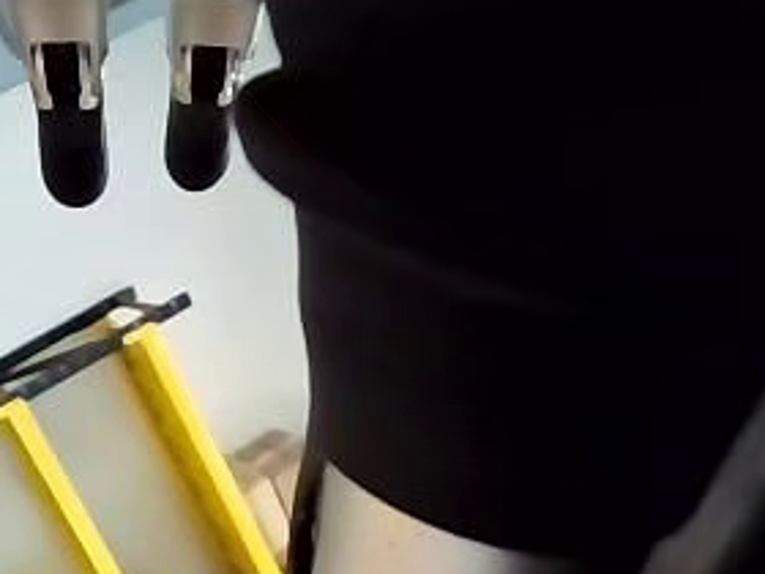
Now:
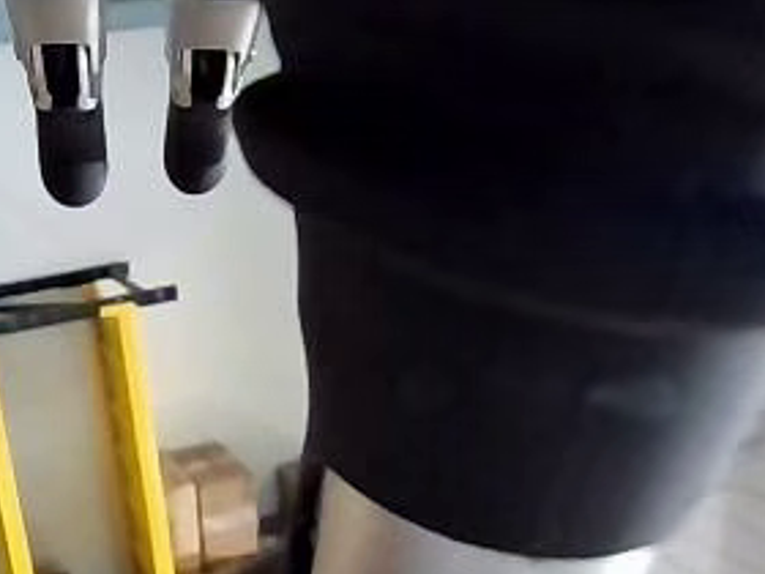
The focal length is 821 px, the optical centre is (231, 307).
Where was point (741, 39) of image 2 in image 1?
on the gripper
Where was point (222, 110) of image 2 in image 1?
on the gripper
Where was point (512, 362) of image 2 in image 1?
on the gripper
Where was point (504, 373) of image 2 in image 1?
on the gripper
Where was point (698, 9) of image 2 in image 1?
on the gripper
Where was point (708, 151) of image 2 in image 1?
on the gripper
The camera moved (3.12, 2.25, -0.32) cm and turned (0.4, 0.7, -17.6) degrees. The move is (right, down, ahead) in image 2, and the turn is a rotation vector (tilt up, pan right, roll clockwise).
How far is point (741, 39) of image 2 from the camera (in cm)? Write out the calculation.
Match in image 1: it moves with the camera, so can't triangulate
Depth ~ 5.1 cm
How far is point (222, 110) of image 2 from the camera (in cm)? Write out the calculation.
Match in image 1: it moves with the camera, so can't triangulate
Depth ~ 15.9 cm
